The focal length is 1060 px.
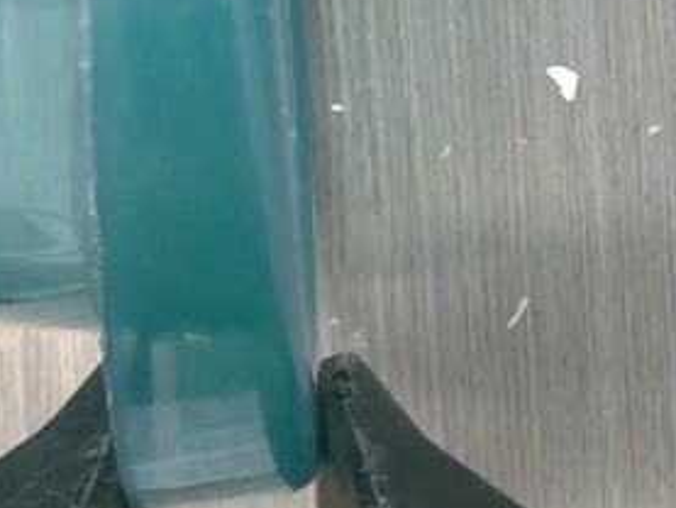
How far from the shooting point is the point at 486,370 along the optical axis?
29.8cm

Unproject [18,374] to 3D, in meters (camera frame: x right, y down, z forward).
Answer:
(-0.098, 0.037, 0.315)

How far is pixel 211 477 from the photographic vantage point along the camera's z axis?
107 millimetres

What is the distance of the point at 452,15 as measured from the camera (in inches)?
11.77

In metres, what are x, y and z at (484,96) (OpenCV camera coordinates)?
(0.040, -0.044, 0.298)

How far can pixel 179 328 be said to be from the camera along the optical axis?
0.102 meters

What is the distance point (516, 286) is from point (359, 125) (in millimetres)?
63

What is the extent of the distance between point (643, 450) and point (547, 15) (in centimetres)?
12.2

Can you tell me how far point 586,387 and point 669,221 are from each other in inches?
1.98

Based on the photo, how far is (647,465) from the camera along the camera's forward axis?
0.293m

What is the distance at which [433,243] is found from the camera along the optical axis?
0.984 feet

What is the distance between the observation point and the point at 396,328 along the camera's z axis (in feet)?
0.989

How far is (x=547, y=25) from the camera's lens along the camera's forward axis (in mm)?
296

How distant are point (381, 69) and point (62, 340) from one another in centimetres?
12.4

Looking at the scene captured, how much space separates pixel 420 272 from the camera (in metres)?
0.300

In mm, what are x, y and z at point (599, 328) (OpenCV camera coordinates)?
(71, 20, 295)
